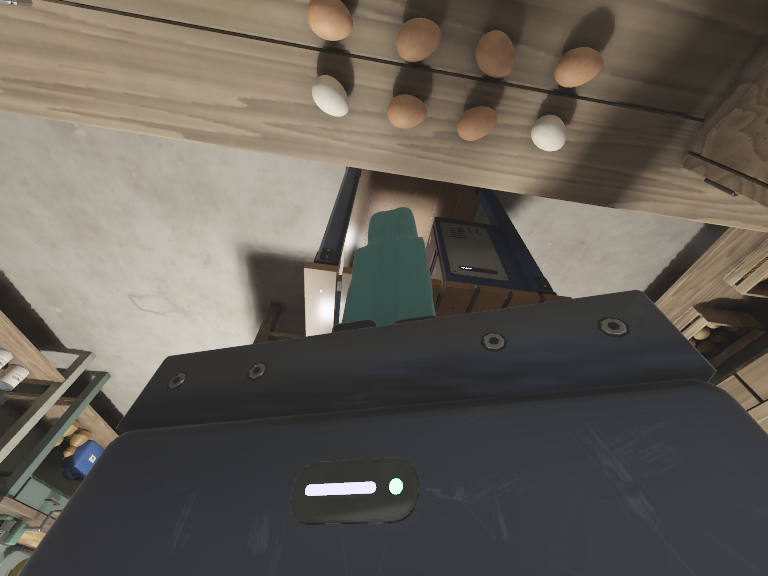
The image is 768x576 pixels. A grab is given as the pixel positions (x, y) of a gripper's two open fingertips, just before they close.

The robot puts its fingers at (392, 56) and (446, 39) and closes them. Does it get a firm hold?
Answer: Yes

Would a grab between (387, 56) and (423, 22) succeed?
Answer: No

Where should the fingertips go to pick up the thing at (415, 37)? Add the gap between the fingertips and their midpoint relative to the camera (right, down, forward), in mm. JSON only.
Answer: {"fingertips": [[416, 70], [419, 7]], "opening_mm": 62, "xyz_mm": [43, -314, 390]}

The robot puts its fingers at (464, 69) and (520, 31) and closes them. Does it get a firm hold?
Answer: Yes

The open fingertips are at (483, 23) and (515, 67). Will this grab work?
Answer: Yes

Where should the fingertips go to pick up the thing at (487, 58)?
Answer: [[468, 68], [517, 40]]

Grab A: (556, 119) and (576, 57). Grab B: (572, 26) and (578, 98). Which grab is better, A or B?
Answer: B

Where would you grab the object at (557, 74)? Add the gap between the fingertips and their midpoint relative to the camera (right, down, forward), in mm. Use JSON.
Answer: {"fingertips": [[564, 93], [581, 36]], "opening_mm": 60, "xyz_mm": [248, -291, 403]}

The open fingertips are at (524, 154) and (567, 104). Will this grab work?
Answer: Yes

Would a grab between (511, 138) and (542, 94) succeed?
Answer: No

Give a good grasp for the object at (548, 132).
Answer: [[529, 150], [562, 109]]

